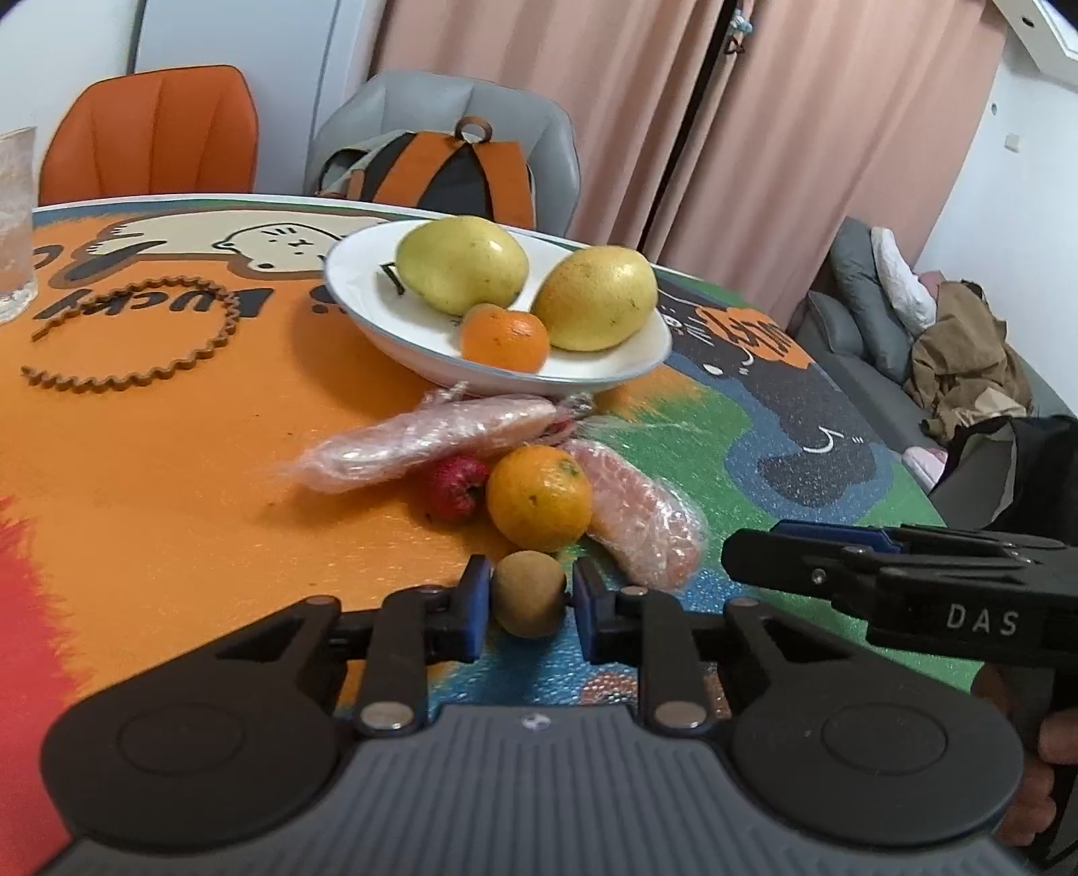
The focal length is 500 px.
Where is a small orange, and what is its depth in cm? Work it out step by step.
Position in the image: (504, 339)
Edges: (460, 329), (550, 348)
Size in pixels = sqrt((550 - 460)**2 + (348 - 329)**2) = 92 px
Actual size ~ 4.4 cm
Distance from the camera = focal length * actual size / size in pixels = 500 * 4.4 / 92 = 23.9 cm
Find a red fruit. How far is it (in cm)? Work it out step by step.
Position in the image: (457, 487)
Edges: (453, 455), (461, 523)
Size in pixels = sqrt((461 - 453)**2 + (523 - 455)**2) = 68 px
Actual size ~ 2.5 cm
Distance from the camera = focal length * actual size / size in pixels = 500 * 2.5 / 68 = 18.4 cm
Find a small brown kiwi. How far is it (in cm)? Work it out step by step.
Position in the image: (529, 593)
Edges: (529, 550), (529, 639)
Size in pixels = 639 - 550 = 89 px
Actual size ~ 2.7 cm
Distance from the camera = focal length * actual size / size in pixels = 500 * 2.7 / 89 = 15.2 cm
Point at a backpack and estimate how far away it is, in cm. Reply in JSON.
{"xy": [459, 169], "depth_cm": 69.3}
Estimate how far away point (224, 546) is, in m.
0.150
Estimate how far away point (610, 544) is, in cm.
19.2
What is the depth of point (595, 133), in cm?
134.3
